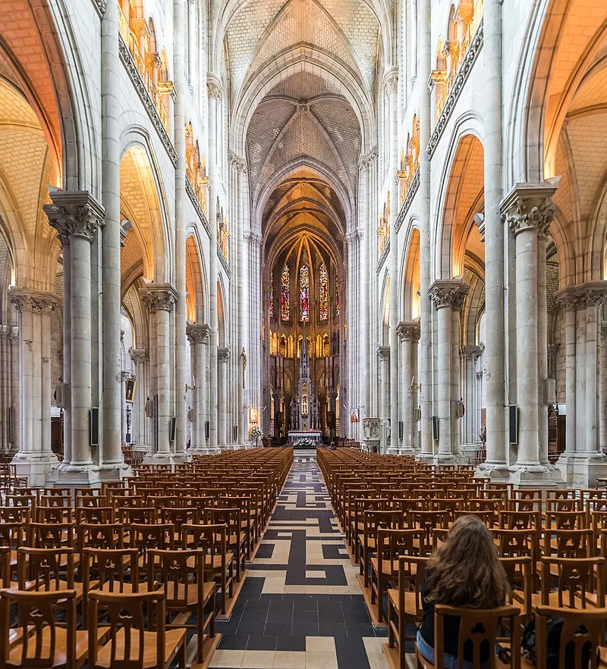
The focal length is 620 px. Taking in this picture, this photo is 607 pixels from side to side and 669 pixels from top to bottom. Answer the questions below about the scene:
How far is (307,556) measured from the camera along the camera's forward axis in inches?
354

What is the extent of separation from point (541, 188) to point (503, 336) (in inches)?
125

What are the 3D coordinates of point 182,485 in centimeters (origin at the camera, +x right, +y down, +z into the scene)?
(-206, 257, 1058)

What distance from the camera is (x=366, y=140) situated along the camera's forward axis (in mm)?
39875

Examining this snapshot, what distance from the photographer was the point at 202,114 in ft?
97.3

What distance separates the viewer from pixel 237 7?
33281 mm

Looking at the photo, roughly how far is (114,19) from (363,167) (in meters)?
29.0

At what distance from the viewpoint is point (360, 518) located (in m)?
8.84

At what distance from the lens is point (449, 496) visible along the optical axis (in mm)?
9164

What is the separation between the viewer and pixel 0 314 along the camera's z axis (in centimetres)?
2844

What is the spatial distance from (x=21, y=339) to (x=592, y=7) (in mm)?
18884

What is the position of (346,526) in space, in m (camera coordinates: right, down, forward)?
(0.70, 3.15, 10.20)

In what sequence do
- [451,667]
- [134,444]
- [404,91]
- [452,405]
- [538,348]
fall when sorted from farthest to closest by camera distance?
[134,444] > [404,91] > [452,405] > [538,348] > [451,667]

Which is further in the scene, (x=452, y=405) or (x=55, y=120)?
(x=452, y=405)

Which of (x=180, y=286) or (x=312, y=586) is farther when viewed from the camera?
(x=180, y=286)

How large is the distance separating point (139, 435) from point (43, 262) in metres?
17.4

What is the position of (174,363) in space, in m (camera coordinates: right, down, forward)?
(-4.48, 1.00, 21.61)

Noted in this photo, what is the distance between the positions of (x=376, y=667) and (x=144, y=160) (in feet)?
53.8

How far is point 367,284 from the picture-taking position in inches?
1617

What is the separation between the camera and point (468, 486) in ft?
34.6

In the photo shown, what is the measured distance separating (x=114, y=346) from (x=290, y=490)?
7.72 metres

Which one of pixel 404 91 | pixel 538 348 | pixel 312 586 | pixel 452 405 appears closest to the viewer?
pixel 312 586
